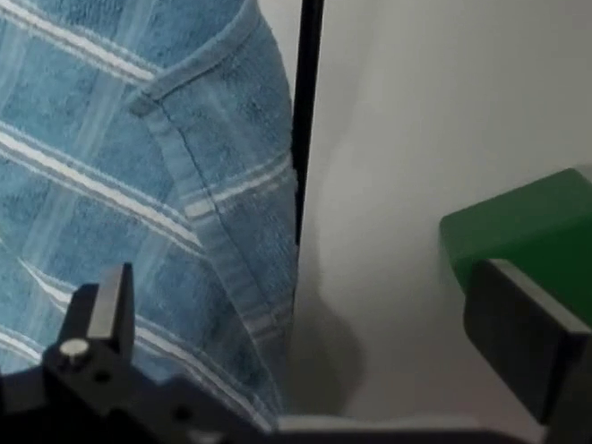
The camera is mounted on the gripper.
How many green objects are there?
Just one.

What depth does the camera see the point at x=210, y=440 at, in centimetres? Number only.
8.4

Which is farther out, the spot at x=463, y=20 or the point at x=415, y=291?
point at x=415, y=291

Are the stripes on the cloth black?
No, the stripes on the cloth are white.

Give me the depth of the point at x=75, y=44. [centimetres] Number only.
25.2

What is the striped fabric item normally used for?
It looks like a towel, which is normally used for drying or wiping things.

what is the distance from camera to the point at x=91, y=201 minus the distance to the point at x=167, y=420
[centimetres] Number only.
18.5

